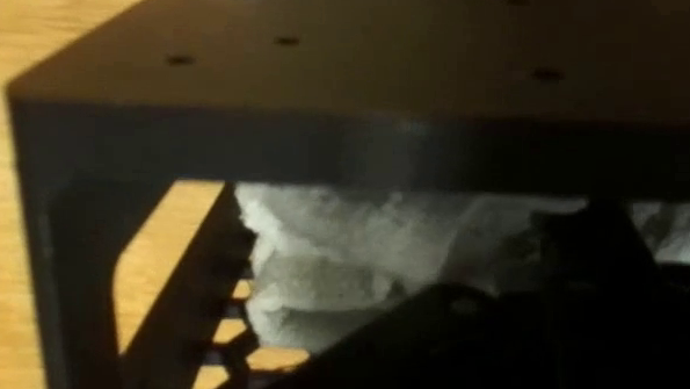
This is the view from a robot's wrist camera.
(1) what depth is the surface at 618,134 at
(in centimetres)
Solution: Close to 9.8 cm.
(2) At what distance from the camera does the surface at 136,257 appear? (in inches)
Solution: About 10.7 in.
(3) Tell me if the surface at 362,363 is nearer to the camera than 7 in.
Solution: yes
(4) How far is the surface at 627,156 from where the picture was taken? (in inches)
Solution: The camera is 3.9 in from the surface at 627,156.
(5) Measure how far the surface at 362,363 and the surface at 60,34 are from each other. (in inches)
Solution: roughly 6.8 in
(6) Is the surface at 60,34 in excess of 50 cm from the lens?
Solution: no
